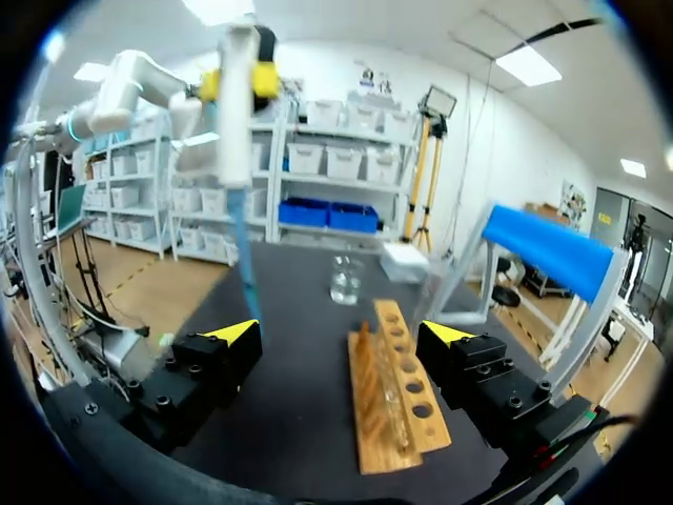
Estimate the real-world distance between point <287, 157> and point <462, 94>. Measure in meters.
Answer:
2.24 m.
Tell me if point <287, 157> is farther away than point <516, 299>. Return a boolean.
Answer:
True
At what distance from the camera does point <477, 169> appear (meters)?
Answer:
2.28 m.
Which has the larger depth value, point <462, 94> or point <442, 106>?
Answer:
Point <462, 94>.
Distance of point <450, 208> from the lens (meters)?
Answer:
2.41 m.
